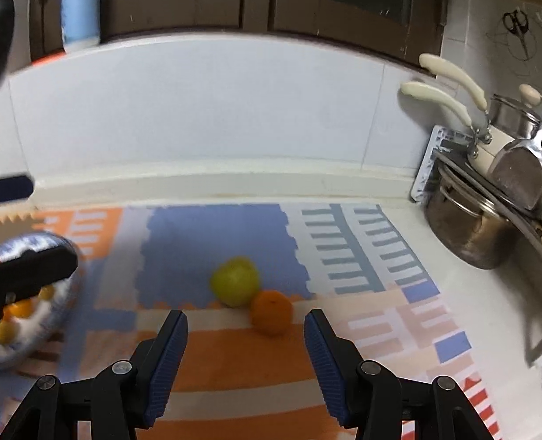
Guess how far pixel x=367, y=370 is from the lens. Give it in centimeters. I'd estimate 7.2 cm.
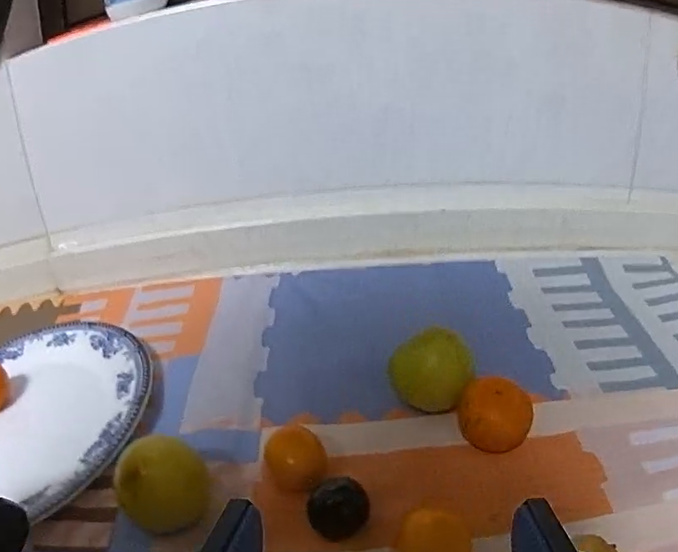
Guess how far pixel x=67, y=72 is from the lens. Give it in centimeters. I'd estimate 38.9 cm.
